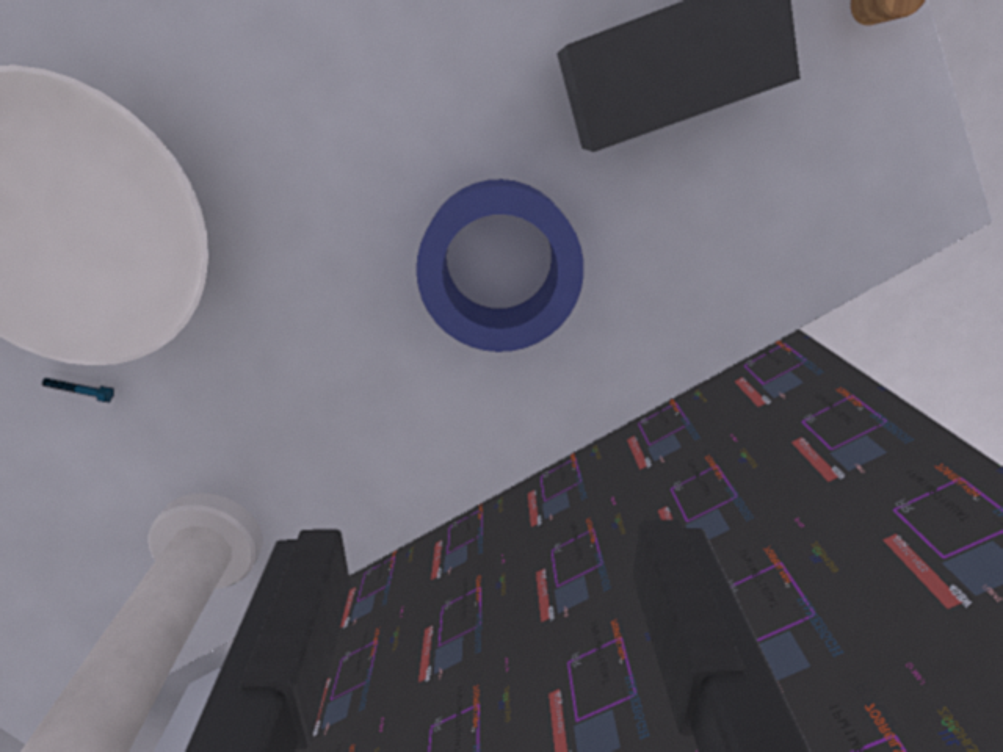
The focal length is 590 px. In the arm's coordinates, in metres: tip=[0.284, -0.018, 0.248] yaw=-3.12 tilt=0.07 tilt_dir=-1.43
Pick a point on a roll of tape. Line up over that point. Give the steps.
Roll of tape: at (522, 315)
Going straight down, the gripper lands at: (489, 263)
Gap right in the image: about 0.023 m
Gap up in the image: about -0.032 m
Image right, in the arm's axes = (cos(yaw), sin(yaw)) = (cos(-3.12), sin(-3.12)) = (-1.000, -0.022)
Image up, in the arm's axes = (-sin(yaw), cos(yaw)) = (0.022, -1.000)
Move = gap right * image right + gap up * image up = 0.023 * (-1.000, -0.022) + (-0.032) * (0.022, -1.000) = (-0.024, 0.031) m
Target = tip + move = (0.284, -0.018) + (-0.024, 0.031) = (0.260, 0.013) m
Length of the move = sqrt((-0.024)^2 + 0.031^2) = 0.039 m
Lined up already (within 0.02 m)? 0.039 >= 0.02, so no
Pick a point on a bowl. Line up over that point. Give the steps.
Bowl: at (91, 226)
Going straight down, the gripper lands at: (489, 263)
Gap right in the image: about -0.276 m
Gap up in the image: about 0.032 m
Image right, in the arm's axes = (cos(yaw), sin(yaw)) = (cos(-3.12), sin(-3.12)) = (-1.000, -0.022)
Image up, in the arm's axes = (-sin(yaw), cos(yaw)) = (0.022, -1.000)
Move = gap right * image right + gap up * image up = -0.276 * (-1.000, -0.022) + 0.032 * (0.022, -1.000) = (0.277, -0.026) m
Target = tip + move = (0.284, -0.018) + (0.277, -0.026) = (0.561, -0.044) m
Length of the move = sqrt(0.277^2 + (-0.026)^2) = 0.278 m
Lined up already (within 0.02 m)? 0.278 >= 0.02, so no
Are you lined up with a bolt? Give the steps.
Bolt: at (80, 389)
Going straight down, the gripper lands at: (489, 263)
Gap right in the image: about -0.316 m
Gap up in the image: about -0.090 m
Image right, in the arm's axes = (cos(yaw), sin(yaw)) = (cos(-3.12), sin(-3.12)) = (-1.000, -0.022)
Image up, in the arm's axes = (-sin(yaw), cos(yaw)) = (0.022, -1.000)
Move = gap right * image right + gap up * image up = -0.316 * (-1.000, -0.022) + (-0.090) * (0.022, -1.000) = (0.314, 0.097) m
Target = tip + move = (0.284, -0.018) + (0.314, 0.097) = (0.598, 0.079) m
Length of the move = sqrt(0.314^2 + 0.097^2) = 0.329 m
Lined up (within 0.02 m)? 0.329 >= 0.02, so no
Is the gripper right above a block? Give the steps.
Block: at (676, 66)
Going straight down, the gripper lands at: (489, 263)
Gap right in the image: about 0.111 m
Gap up in the image: about 0.123 m
Image right, in the arm's axes = (cos(yaw), sin(yaw)) = (cos(-3.12), sin(-3.12)) = (-1.000, -0.022)
Image up, in the arm's axes = (-sin(yaw), cos(yaw)) = (0.022, -1.000)
Move = gap right * image right + gap up * image up = 0.111 * (-1.000, -0.022) + 0.123 * (0.022, -1.000) = (-0.108, -0.125) m
Target = tip + move = (0.284, -0.018) + (-0.108, -0.125) = (0.176, -0.143) m
Length of the move = sqrt((-0.108)^2 + (-0.125)^2) = 0.165 m
Lined up (within 0.02 m)? 0.165 >= 0.02, so no
